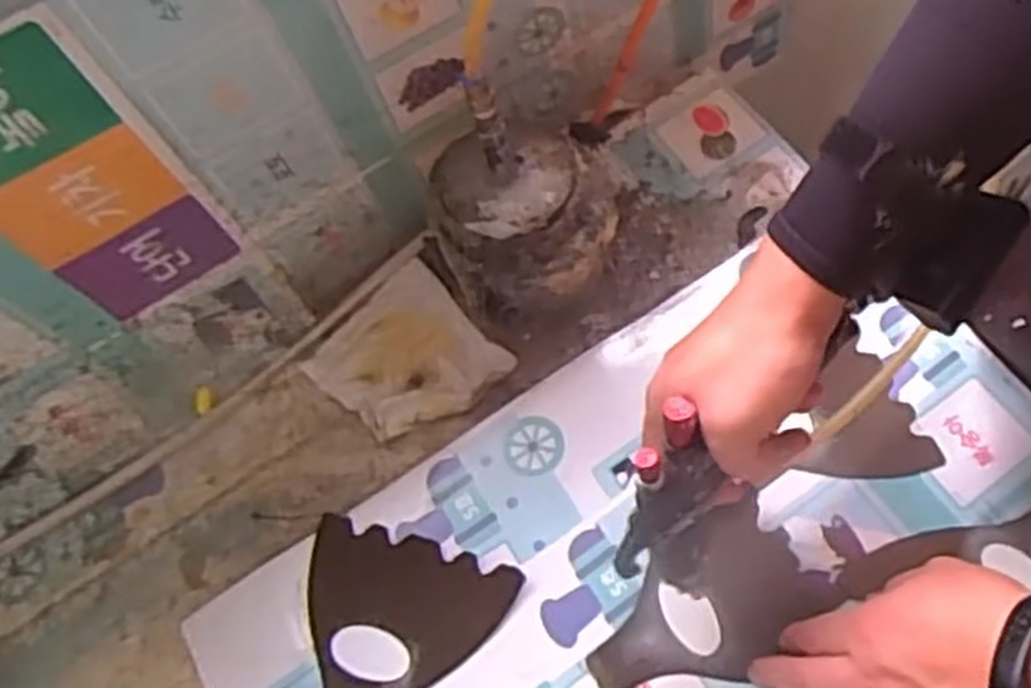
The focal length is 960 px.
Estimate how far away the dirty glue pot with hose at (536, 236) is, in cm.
61.5
